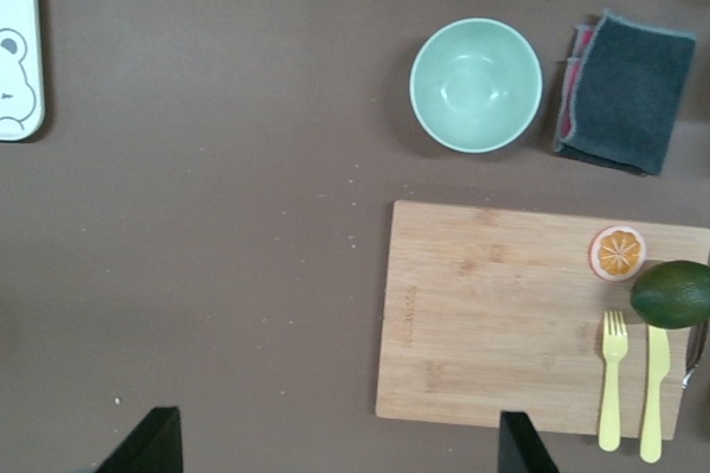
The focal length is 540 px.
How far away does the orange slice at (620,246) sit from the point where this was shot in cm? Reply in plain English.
That's 54.6cm.
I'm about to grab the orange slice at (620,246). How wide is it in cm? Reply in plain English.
Probably around 5.5cm.
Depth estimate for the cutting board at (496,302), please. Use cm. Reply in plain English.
It's about 56.2cm away.
